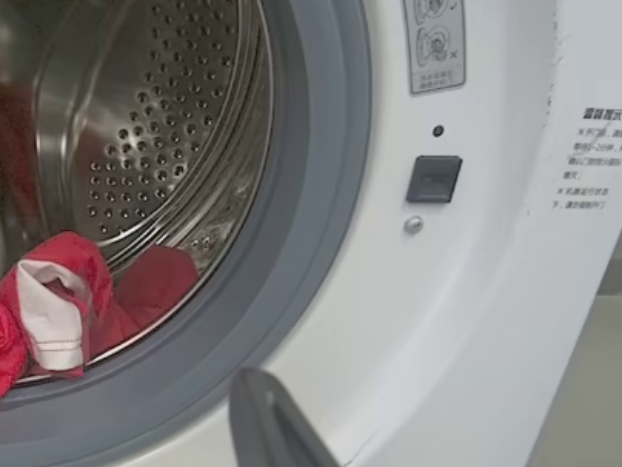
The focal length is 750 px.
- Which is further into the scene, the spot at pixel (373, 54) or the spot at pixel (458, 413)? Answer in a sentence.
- When the spot at pixel (373, 54) and the spot at pixel (458, 413) are compared by camera distance, the farther is the spot at pixel (458, 413).
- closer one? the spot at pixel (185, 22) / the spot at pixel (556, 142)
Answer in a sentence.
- In the depth comparison of the spot at pixel (185, 22) and the spot at pixel (556, 142), the closer one is the spot at pixel (556, 142).
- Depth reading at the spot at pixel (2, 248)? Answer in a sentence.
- The spot at pixel (2, 248) has a depth from the camera of 68.2 centimetres.
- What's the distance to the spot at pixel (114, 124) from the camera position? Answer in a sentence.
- From the viewpoint of this photo, the spot at pixel (114, 124) is 68.9 centimetres away.
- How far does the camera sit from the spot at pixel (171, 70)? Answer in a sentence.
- Seen from the camera, the spot at pixel (171, 70) lies at a depth of 68.7 centimetres.
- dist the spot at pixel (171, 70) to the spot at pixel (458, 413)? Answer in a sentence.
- The distance separating the spot at pixel (171, 70) and the spot at pixel (458, 413) is roughly 40.4 centimetres.
